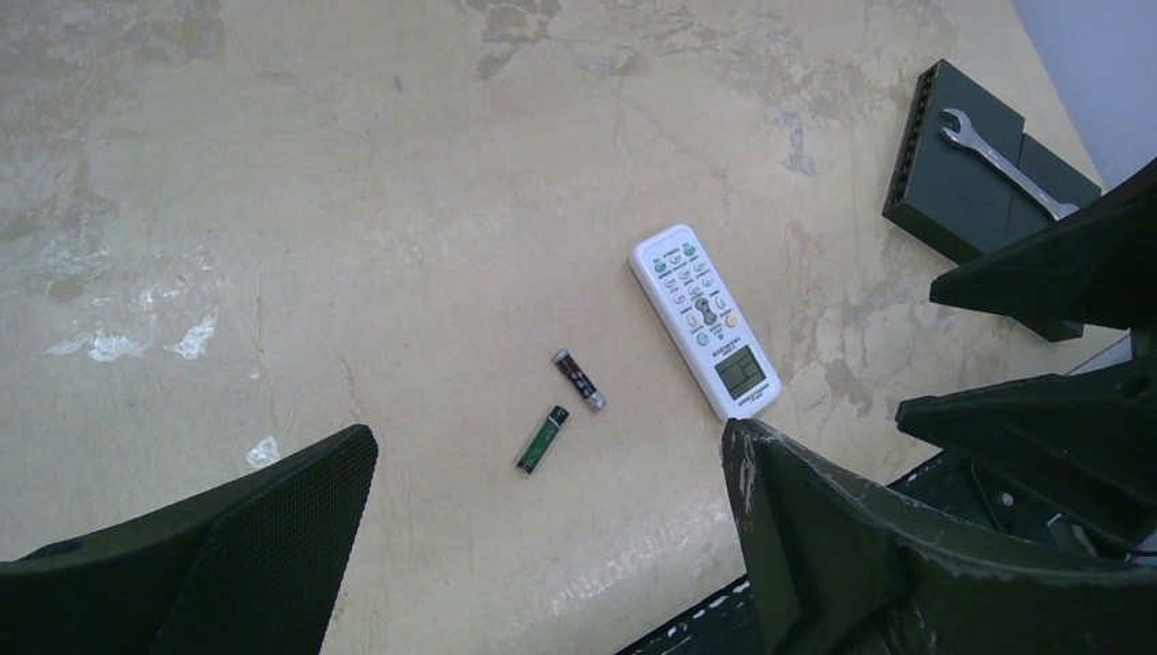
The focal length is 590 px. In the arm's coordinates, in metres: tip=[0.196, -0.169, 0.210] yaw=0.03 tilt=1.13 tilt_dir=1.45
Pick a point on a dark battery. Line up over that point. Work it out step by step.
Dark battery: pixel (564, 362)
Where the gripper would land: (466, 464)
Error right in the picture ≈ 0.055 m
Error up in the picture ≈ 0.060 m
Picture right, in the arm's axes = (cos(yaw), sin(yaw)) = (cos(0.03), sin(0.03)) = (1.000, 0.030)
Picture up, in the arm's axes = (-sin(yaw), cos(yaw)) = (-0.030, 1.000)
Move = error right × picture right + error up × picture up = 0.055 × (1.000, 0.030) + 0.060 × (-0.030, 1.000) = (0.053, 0.062) m
Goal = tip + move = (0.196, -0.169) + (0.053, 0.062) = (0.249, -0.107) m
Distance to move = √(0.053² + 0.062²) = 0.082 m
Lined up before moving (within 0.02 m)? 0.082 ≥ 0.02, so no
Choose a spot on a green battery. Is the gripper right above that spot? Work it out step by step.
Green battery: pixel (555, 419)
Where the gripper would land: (466, 464)
Error right in the picture ≈ 0.050 m
Error up in the picture ≈ 0.026 m
Picture right, in the arm's axes = (cos(yaw), sin(yaw)) = (cos(0.03), sin(0.03)) = (1.000, 0.030)
Picture up, in the arm's axes = (-sin(yaw), cos(yaw)) = (-0.030, 1.000)
Move = error right × picture right + error up × picture up = 0.050 × (1.000, 0.030) + 0.026 × (-0.030, 1.000) = (0.049, 0.028) m
Goal = tip + move = (0.196, -0.169) + (0.049, 0.028) = (0.245, -0.141) m
Distance to move = √(0.049² + 0.028²) = 0.056 m
Lined up (within 0.02 m)? 0.056 ≥ 0.02, so no
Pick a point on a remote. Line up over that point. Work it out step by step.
Remote: pixel (673, 266)
Where the gripper would land: (466, 464)
Error right in the picture ≈ 0.122 m
Error up in the picture ≈ 0.124 m
Picture right, in the arm's axes = (cos(yaw), sin(yaw)) = (cos(0.03), sin(0.03)) = (1.000, 0.030)
Picture up, in the arm's axes = (-sin(yaw), cos(yaw)) = (-0.030, 1.000)
Move = error right × picture right + error up × picture up = 0.122 × (1.000, 0.030) + 0.124 × (-0.030, 1.000) = (0.118, 0.128) m
Goal = tip + move = (0.196, -0.169) + (0.118, 0.128) = (0.314, -0.041) m
Distance to move = √(0.118² + 0.128²) = 0.174 m
Lined up before moving (within 0.02 m)? 0.174 ≥ 0.02, so no
